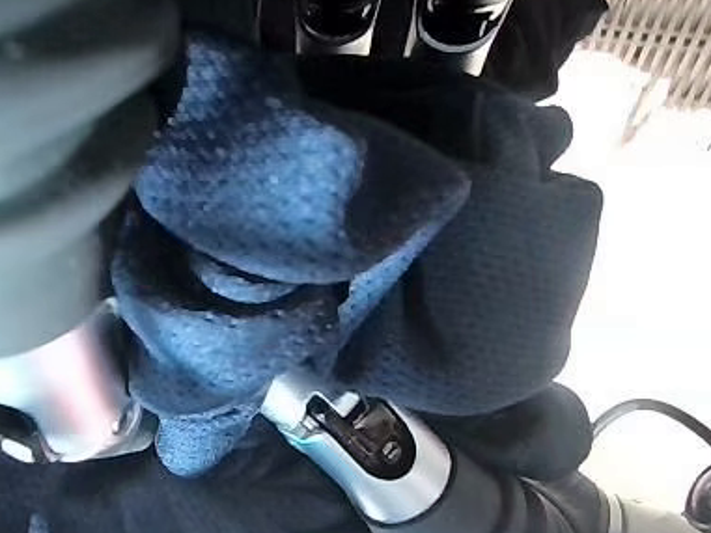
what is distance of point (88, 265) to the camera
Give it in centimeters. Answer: roughly 7.2 cm
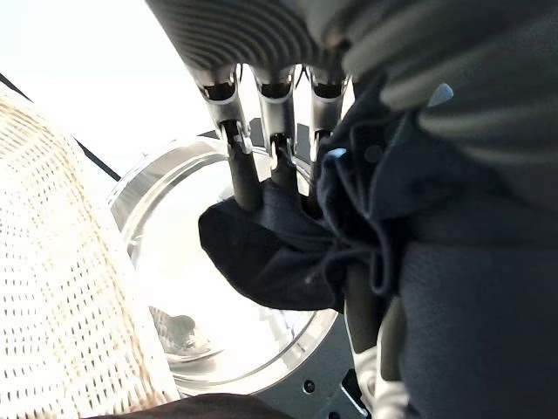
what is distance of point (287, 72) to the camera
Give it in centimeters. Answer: roughly 9.9 cm
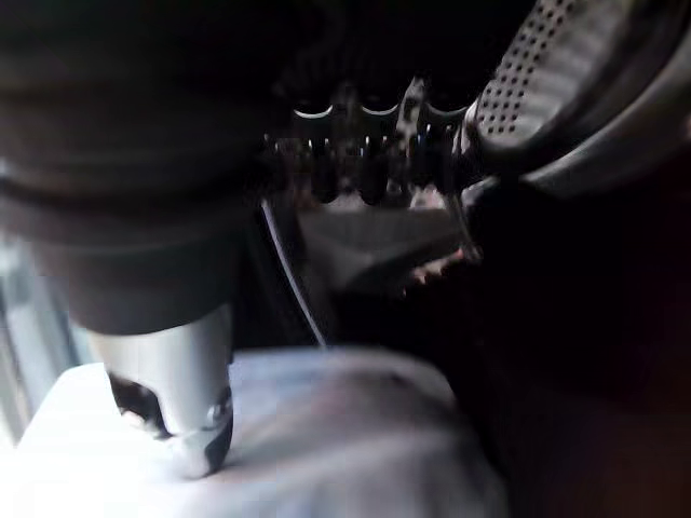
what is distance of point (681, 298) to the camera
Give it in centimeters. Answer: roughly 9.3 cm
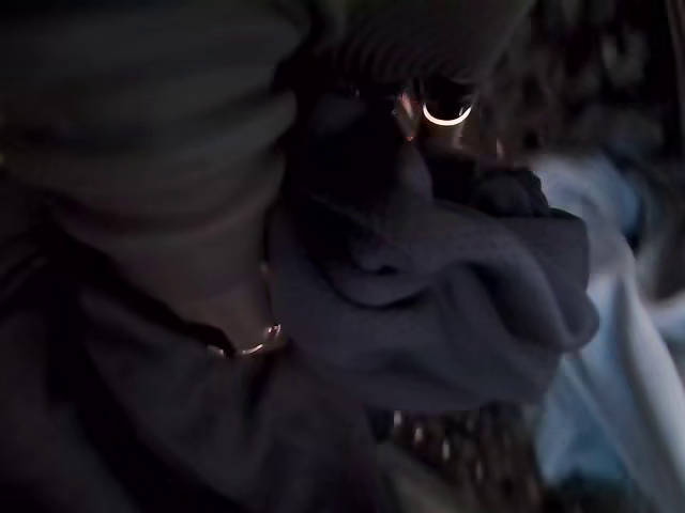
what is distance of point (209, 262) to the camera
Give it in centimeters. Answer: roughly 7.0 cm
